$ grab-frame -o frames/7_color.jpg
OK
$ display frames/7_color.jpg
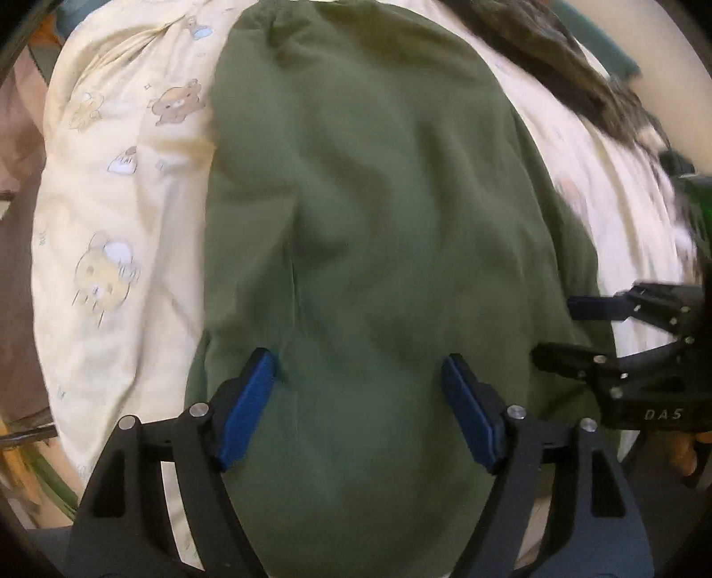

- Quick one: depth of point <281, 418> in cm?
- 10.3 centimetres.
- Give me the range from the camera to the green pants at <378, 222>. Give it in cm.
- 12.1 centimetres.
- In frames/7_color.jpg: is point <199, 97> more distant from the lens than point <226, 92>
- Yep.
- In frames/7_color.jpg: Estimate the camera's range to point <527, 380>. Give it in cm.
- 12.3 centimetres.
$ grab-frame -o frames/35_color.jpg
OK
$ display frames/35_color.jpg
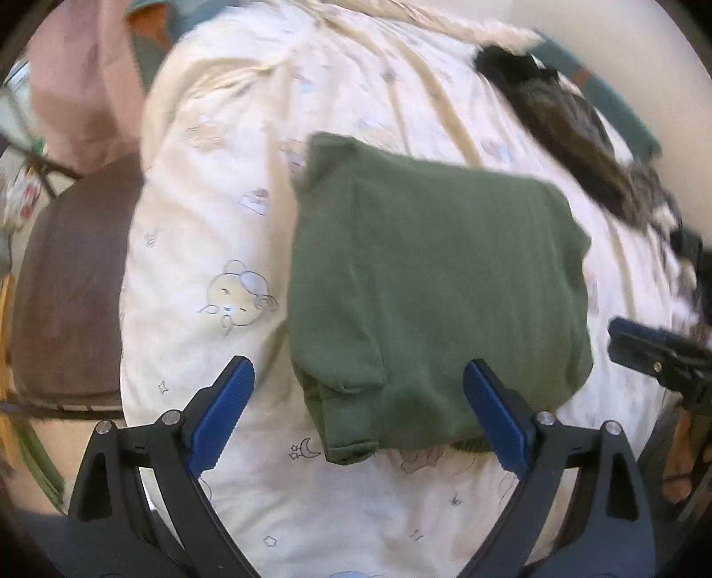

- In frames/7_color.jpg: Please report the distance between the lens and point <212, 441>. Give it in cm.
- 6.1 centimetres.
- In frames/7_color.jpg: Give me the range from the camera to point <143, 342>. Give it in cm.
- 11.2 centimetres.
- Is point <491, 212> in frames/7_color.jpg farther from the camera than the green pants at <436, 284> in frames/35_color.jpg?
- Nope.
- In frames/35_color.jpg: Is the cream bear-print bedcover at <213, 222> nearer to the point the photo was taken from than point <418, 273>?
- Nope.
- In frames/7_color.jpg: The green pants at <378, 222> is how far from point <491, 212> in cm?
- 6.5 centimetres.
